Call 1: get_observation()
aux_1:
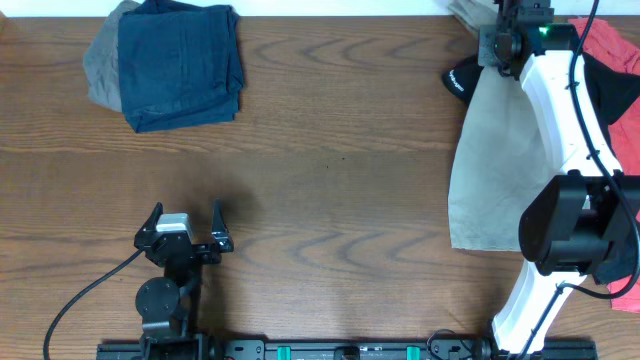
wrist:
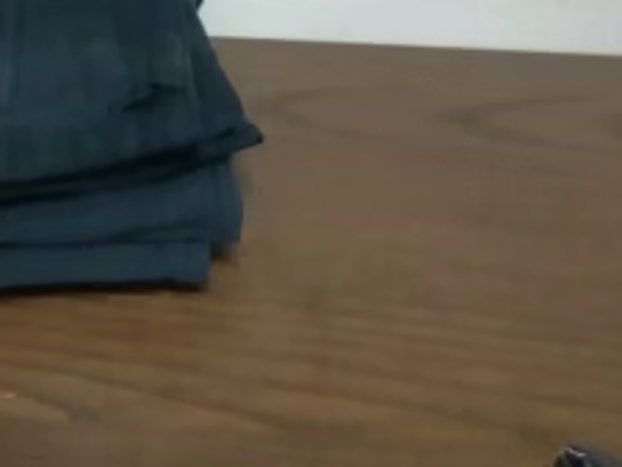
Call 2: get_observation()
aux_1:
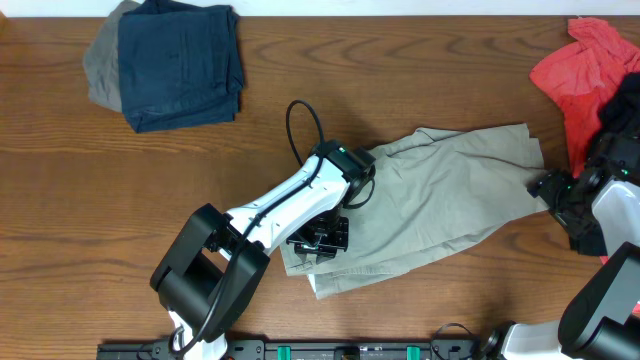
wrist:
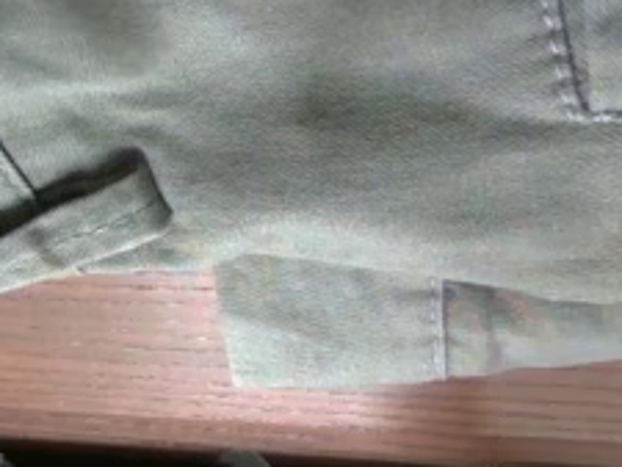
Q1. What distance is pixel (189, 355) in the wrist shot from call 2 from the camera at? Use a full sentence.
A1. The camera sees pixel (189, 355) in the wrist shot from call 2 at a depth of 0.199 m.

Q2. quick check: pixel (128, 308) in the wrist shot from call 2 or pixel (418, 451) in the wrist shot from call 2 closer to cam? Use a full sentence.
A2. When pixel (128, 308) in the wrist shot from call 2 and pixel (418, 451) in the wrist shot from call 2 are compared by distance to the camera, the closer is pixel (128, 308) in the wrist shot from call 2.

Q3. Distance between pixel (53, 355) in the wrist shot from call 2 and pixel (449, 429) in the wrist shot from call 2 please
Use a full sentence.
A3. A straight line from pixel (53, 355) in the wrist shot from call 2 to pixel (449, 429) in the wrist shot from call 2 would be 0.094 m long.

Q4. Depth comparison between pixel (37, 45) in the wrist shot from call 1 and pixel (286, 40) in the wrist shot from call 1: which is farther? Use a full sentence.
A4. Ranking pixel (37, 45) in the wrist shot from call 1 and pixel (286, 40) in the wrist shot from call 1 by depth, the farther comes out as pixel (286, 40) in the wrist shot from call 1.

